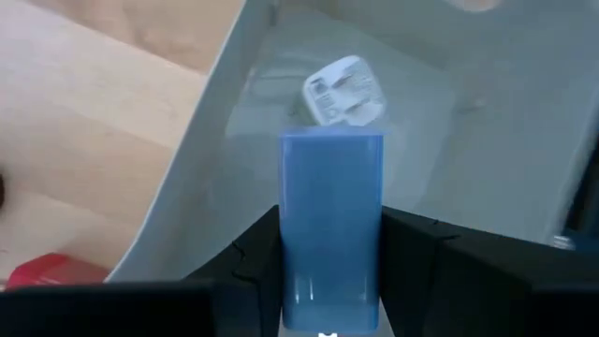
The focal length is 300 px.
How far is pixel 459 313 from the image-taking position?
5.2cm

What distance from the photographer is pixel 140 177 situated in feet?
0.559

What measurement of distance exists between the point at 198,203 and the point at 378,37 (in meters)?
0.147

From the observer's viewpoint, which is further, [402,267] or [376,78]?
[376,78]

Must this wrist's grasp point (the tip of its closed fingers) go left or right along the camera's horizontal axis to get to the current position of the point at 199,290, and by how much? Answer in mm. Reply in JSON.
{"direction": "left", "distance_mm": 22}

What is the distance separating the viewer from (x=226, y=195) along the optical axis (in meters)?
0.175

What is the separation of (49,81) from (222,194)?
0.112 meters

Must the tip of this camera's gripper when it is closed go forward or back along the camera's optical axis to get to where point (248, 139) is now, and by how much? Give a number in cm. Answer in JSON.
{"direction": "forward", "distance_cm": 6.8}

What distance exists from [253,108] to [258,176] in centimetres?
4.0

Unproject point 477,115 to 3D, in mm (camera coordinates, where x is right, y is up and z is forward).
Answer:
(111, 31, 187)

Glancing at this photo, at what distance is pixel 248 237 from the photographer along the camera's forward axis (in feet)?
0.252

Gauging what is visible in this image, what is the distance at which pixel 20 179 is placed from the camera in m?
0.163

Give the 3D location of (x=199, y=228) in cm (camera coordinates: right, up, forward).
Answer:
(-5.6, -3.6, 17.4)

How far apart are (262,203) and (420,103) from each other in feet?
0.378

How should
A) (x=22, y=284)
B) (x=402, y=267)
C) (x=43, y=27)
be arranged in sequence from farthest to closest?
(x=43, y=27), (x=22, y=284), (x=402, y=267)

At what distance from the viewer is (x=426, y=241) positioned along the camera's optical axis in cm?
6.3

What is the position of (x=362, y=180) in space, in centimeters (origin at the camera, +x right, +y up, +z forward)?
(1.5, -0.3, 7.1)

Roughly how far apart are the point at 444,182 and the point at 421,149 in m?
0.024

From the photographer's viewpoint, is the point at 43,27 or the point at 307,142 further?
the point at 43,27

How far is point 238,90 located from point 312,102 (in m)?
0.063

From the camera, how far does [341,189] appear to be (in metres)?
0.072

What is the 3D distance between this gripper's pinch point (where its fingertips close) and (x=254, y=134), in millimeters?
86

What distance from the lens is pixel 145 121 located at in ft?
0.560

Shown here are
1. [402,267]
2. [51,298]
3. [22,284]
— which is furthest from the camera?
[22,284]

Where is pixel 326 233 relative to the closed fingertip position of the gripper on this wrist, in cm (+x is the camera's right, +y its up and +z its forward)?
(-0.4, 0.2, -3.5)

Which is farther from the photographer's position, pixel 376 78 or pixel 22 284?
pixel 376 78

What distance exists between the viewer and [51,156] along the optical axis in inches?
6.49
